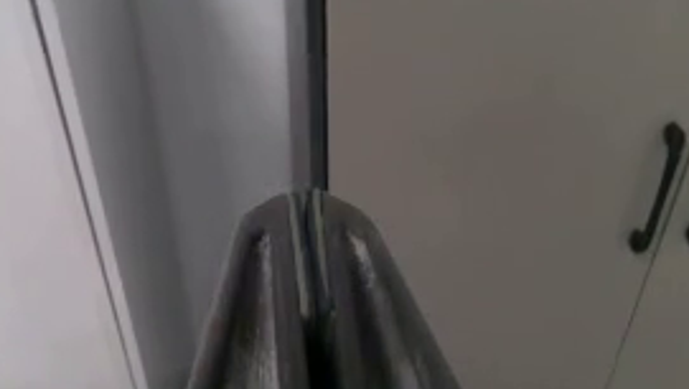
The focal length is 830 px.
Question: How much greater is the camera distance to the surface at (225, 128) than to the surface at (397, 57)? [cm]
Answer: About 40.1 cm.

Question: Can you tell me whether the surface at (133, 82) or the surface at (69, 85) is closer to the camera?
Answer: The surface at (69, 85).

Question: Estimate the true distance between the surface at (133, 82) and the surface at (397, 57). [cm]
Answer: About 36.1 cm.

Question: Of the surface at (11, 227) and the surface at (161, 1), which has the smaller depth?
Answer: The surface at (11, 227).

Question: How much distance separates the camera from the surface at (479, 1)? [cm]
Answer: About 61.3 cm.

Question: What's the spatial distance between the surface at (69, 85) and the surface at (225, 128)? [cm]
Answer: About 43.5 cm.

Question: Quick check: how far is the surface at (479, 1) from the surface at (11, 227)? [cm]
Answer: About 41.8 cm.

